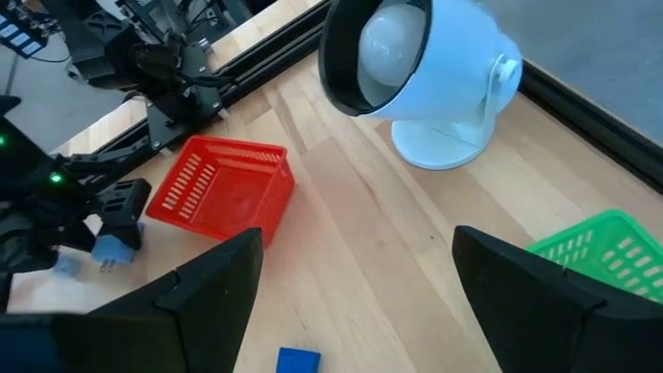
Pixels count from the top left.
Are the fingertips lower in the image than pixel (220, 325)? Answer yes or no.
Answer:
no
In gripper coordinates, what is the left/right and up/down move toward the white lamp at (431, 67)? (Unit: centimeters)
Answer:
right by 5.3 centimeters and up by 5.0 centimeters
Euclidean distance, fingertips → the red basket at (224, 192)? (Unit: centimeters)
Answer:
35.7 centimeters
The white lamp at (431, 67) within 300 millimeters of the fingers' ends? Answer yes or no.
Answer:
yes
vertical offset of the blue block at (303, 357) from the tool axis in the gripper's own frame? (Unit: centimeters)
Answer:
down by 18.6 centimeters
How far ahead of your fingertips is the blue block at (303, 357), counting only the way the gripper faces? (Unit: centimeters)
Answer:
12.2 centimeters
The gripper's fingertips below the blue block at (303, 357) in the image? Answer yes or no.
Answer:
no
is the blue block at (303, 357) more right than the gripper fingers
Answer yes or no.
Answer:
no
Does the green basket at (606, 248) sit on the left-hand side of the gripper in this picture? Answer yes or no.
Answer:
no
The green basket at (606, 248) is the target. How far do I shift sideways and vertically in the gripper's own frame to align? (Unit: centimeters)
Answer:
right by 19.1 centimeters and down by 7.3 centimeters
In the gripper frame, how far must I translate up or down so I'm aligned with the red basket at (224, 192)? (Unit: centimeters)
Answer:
down by 10.6 centimeters
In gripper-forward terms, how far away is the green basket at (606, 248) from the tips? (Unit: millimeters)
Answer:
116 millimeters
